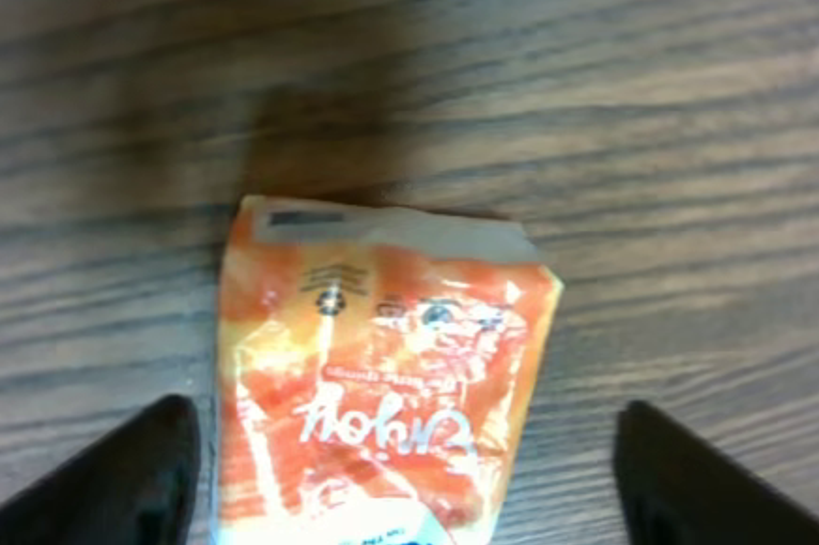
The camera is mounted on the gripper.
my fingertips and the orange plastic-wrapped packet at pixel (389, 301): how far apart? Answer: 21 millimeters
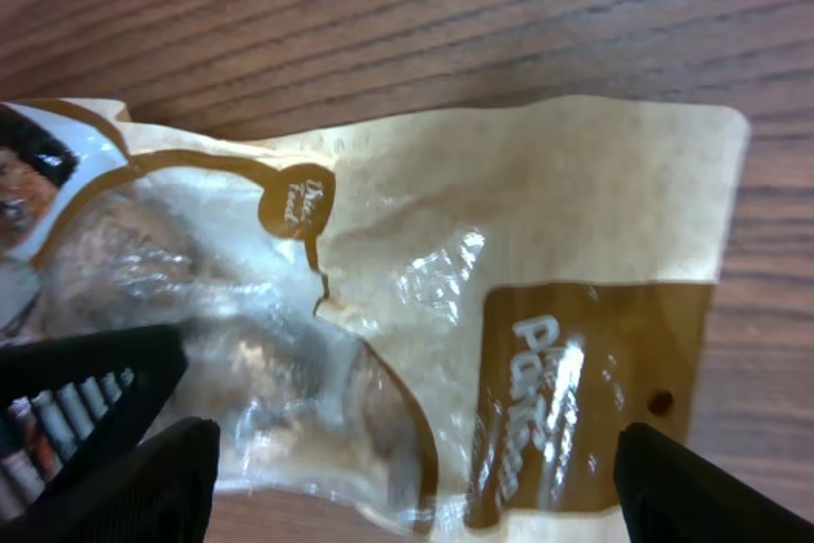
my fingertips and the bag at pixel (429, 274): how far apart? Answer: 58 millimeters
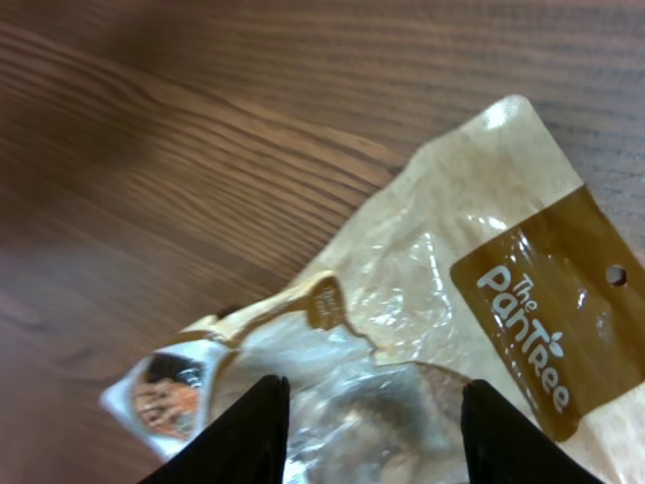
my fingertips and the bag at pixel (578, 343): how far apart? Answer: 100 millimeters
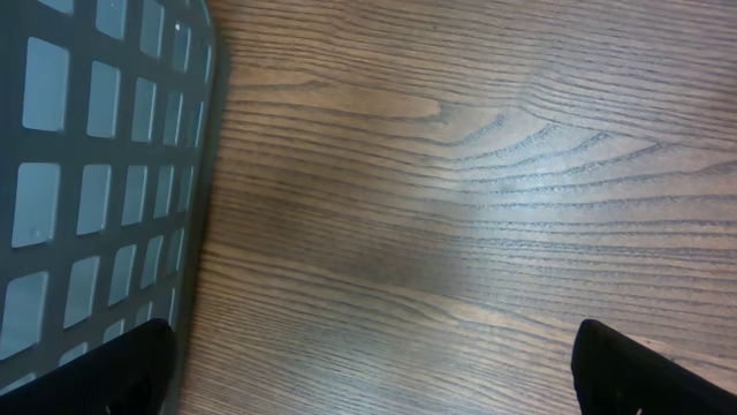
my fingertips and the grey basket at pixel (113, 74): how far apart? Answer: 135 millimeters
